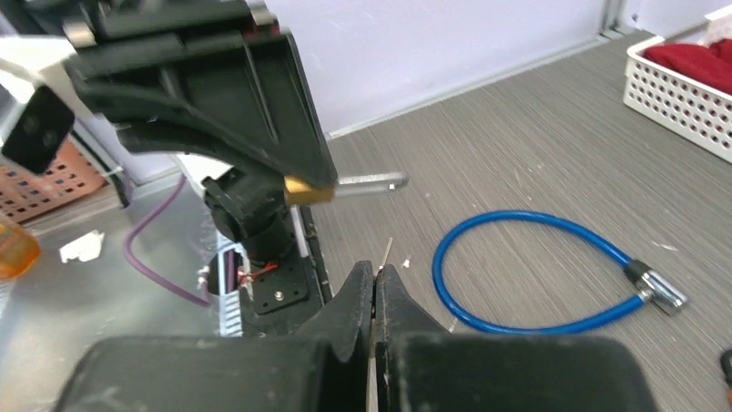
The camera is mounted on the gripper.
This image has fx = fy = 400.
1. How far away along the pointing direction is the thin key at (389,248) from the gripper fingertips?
22.2 cm
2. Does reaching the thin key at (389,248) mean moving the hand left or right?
right
